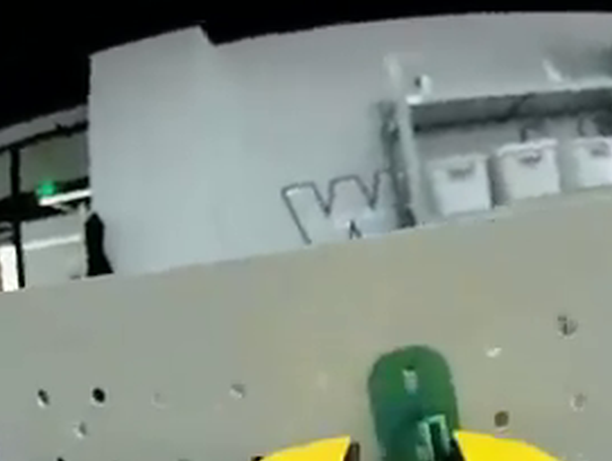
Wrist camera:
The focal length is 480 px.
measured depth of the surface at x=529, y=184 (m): 1.95
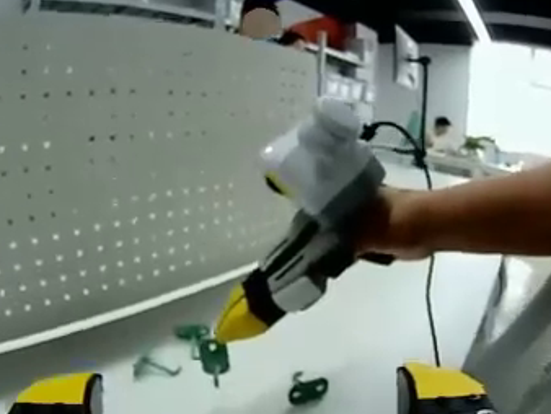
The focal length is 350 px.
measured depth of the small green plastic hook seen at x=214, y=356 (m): 0.27
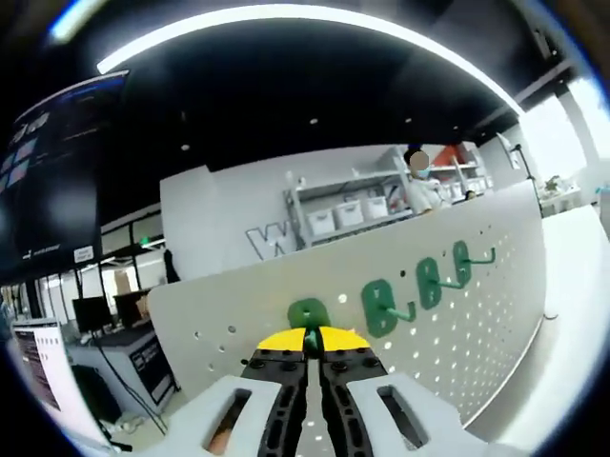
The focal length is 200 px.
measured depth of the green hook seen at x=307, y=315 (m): 0.12
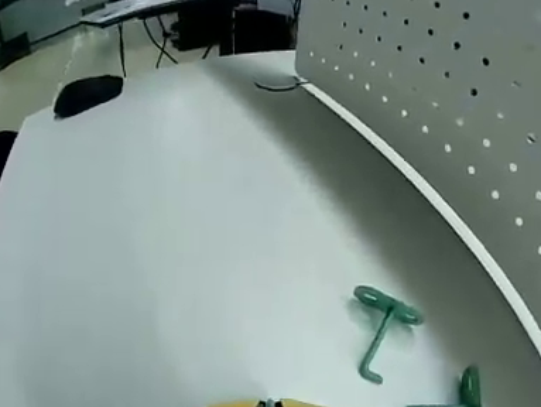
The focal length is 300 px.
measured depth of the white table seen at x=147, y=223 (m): 0.19
